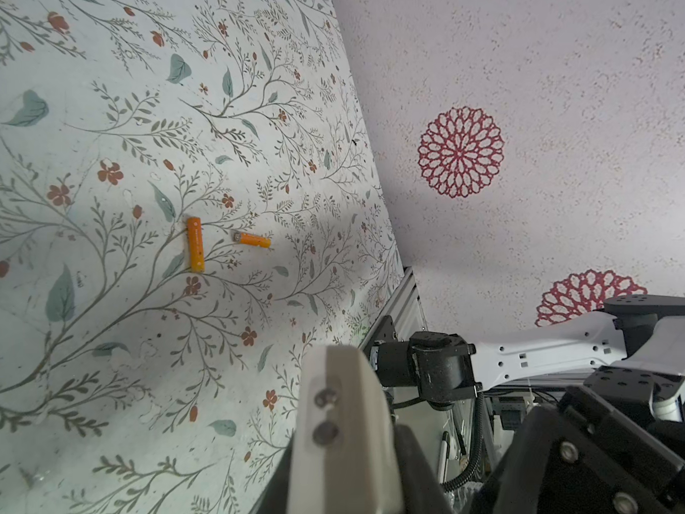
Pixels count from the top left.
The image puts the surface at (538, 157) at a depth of 0.639m.
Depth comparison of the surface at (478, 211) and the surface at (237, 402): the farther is the surface at (478, 211).
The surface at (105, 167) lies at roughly 0.239m from the camera.
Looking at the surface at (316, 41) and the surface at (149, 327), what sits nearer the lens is the surface at (149, 327).
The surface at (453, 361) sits 0.447m from the camera.
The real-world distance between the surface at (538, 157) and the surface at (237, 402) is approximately 0.650m.
